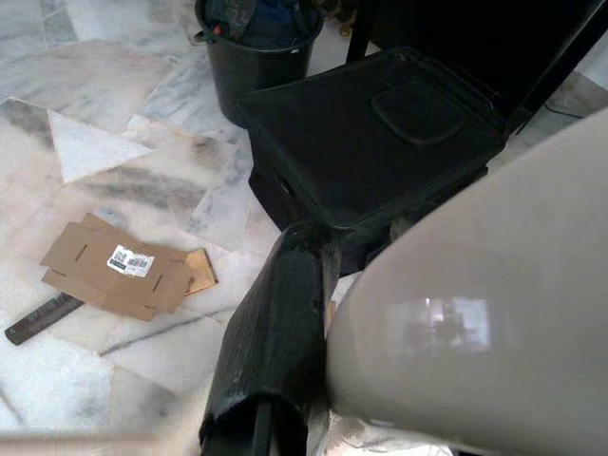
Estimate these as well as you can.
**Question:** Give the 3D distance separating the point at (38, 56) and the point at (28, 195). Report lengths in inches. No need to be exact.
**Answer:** 19 in.

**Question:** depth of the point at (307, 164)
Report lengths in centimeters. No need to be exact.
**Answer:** 68 cm.

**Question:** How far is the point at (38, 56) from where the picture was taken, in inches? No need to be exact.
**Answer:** 43 in.

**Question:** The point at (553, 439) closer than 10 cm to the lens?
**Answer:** Yep.

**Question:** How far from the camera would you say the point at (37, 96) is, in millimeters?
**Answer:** 1011 mm.

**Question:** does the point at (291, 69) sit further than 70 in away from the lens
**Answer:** Nope.

